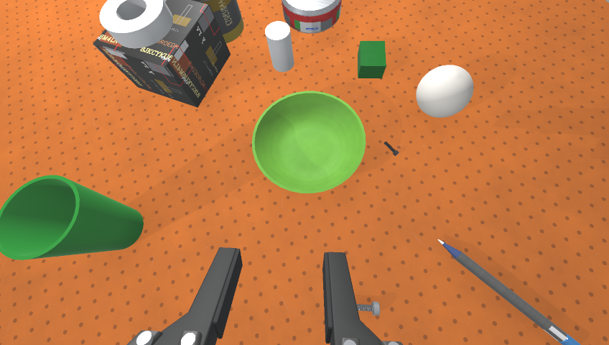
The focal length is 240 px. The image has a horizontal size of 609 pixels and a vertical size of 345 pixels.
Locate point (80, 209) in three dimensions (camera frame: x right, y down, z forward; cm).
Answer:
(-17.6, 2.9, 19.1)

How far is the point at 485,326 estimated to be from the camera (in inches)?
8.87

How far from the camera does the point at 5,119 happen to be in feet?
1.091

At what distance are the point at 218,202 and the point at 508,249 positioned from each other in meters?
0.308

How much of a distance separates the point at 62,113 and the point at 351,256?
0.420 metres

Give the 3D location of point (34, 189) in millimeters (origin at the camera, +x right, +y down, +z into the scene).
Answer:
(-226, 14, 204)

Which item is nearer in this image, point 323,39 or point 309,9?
point 309,9

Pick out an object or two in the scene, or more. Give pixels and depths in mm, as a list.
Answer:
- cup (54, 213): 225 mm
- bolt (370, 307): 228 mm
- ball (444, 91): 254 mm
- block (371, 60): 306 mm
- cylinder (280, 45): 294 mm
- bowl (309, 141): 293 mm

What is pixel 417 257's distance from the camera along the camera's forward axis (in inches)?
9.76

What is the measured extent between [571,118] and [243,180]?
0.395 meters

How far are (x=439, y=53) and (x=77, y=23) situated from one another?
554 millimetres

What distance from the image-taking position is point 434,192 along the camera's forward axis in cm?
26.9

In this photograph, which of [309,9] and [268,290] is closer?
[268,290]

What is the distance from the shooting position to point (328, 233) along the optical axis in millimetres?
260

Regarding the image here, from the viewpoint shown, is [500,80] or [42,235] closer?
[42,235]

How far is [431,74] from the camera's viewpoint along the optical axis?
266 millimetres

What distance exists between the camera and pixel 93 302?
0.250 m

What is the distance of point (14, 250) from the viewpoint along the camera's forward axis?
186 millimetres
